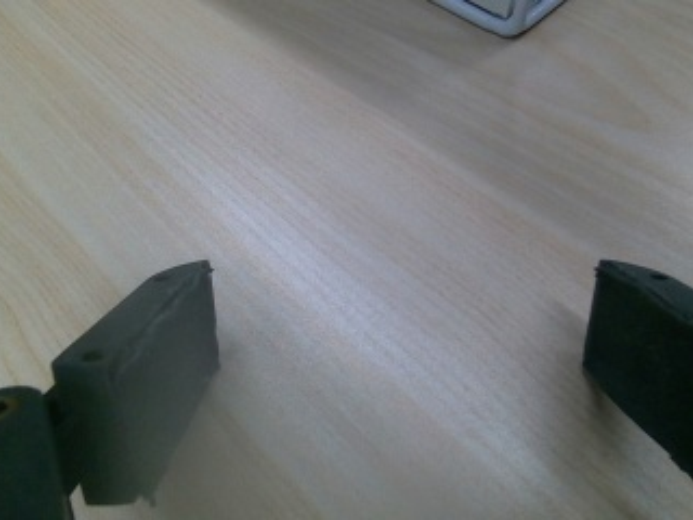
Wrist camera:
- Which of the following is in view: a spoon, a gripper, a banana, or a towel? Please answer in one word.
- Gripper
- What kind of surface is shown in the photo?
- The photo shows a light-coloured surface with a wood-grain pattern.
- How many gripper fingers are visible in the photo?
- Two gripper fingers are visible, one on each side.
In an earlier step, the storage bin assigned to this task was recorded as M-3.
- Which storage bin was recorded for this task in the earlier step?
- The storage bin recorded for this task was M-3.
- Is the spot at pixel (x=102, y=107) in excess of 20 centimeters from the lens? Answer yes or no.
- No
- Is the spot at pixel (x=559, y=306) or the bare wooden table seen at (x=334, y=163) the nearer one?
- The spot at pixel (x=559, y=306)
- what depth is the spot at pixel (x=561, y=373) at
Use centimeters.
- 9.8 centimeters
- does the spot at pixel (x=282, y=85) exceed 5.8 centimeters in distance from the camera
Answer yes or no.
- Yes
